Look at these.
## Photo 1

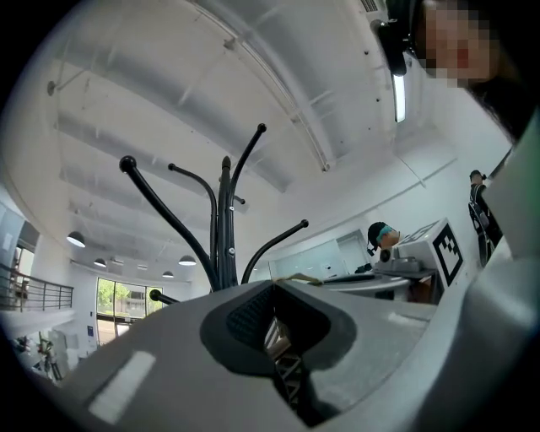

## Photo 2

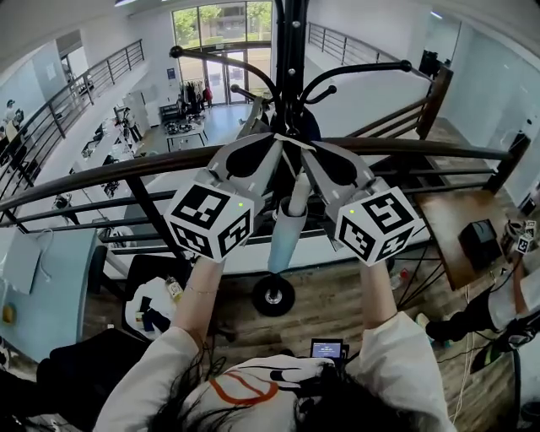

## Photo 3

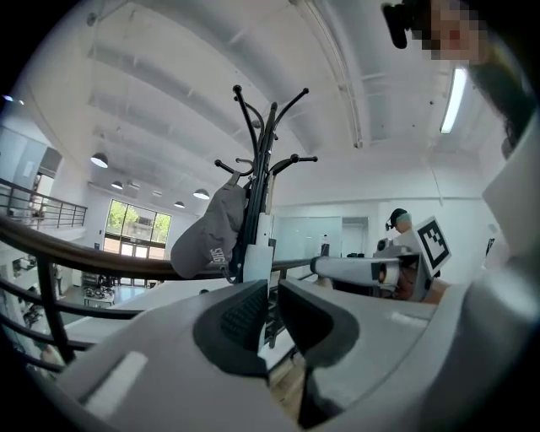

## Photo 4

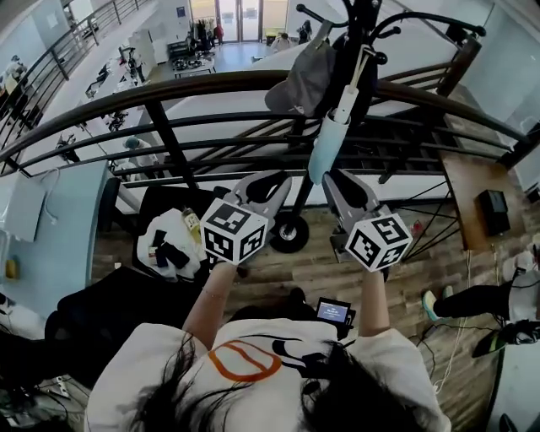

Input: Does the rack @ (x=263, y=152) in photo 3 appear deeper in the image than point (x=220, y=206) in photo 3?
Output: yes
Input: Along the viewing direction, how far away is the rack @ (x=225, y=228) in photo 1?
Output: Around 24 cm.
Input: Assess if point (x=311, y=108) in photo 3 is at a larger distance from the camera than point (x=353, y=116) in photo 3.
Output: yes
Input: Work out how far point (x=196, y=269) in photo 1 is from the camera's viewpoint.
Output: Roughly 524 cm from the viewpoint.
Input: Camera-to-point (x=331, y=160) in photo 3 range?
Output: Maybe 275 cm.
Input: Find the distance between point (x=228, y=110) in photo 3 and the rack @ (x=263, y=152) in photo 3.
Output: Estimated: 290 cm.
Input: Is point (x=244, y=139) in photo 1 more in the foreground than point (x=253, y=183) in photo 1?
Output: yes
